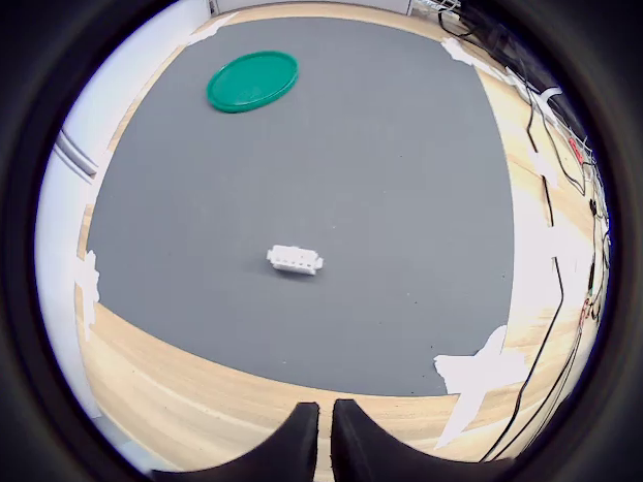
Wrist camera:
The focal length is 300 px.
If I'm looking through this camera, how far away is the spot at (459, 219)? 18.2 centimeters.
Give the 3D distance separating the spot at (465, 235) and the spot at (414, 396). About 11.7 centimeters, straight-line.
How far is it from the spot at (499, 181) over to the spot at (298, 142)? 16.4 centimeters or so.
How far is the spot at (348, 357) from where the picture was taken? 16.6 centimeters or so.
